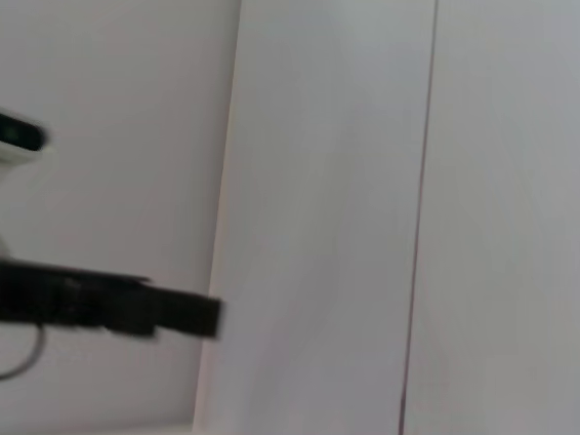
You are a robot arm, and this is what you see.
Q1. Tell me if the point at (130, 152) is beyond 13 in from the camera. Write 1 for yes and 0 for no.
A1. 1

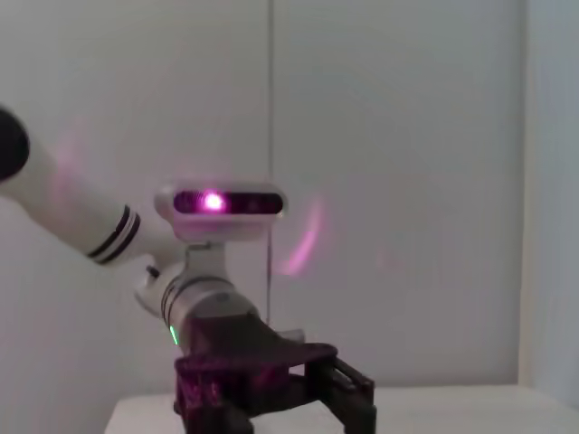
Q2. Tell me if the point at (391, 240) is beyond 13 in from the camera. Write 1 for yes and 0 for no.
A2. 1

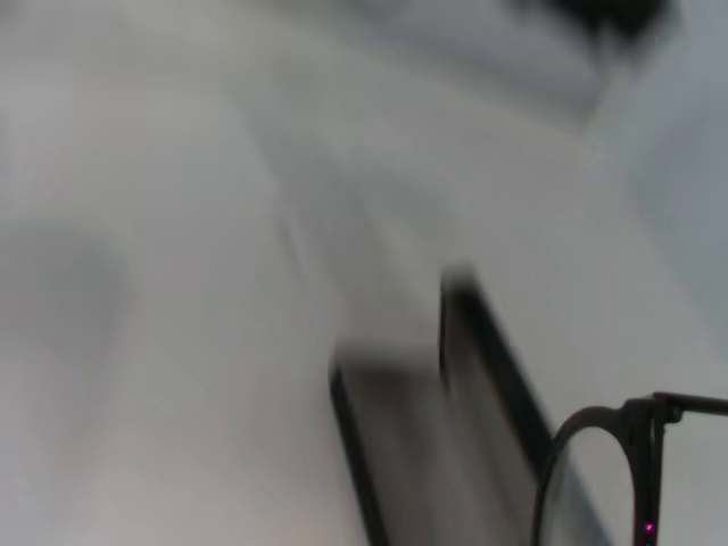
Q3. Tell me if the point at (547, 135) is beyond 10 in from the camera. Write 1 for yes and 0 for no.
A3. 1

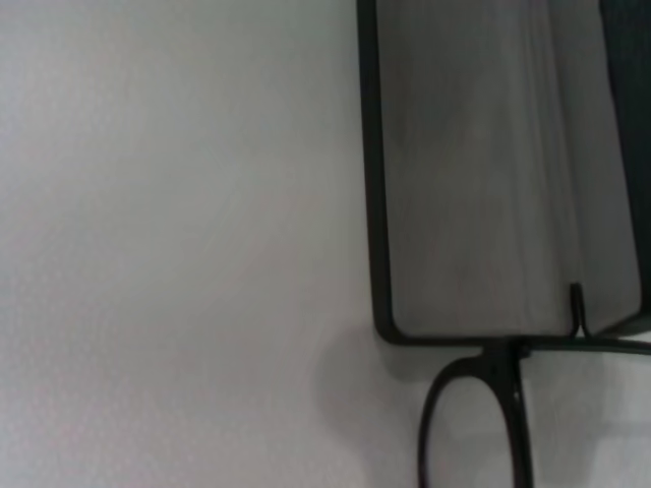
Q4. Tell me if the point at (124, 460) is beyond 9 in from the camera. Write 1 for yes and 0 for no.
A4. 0

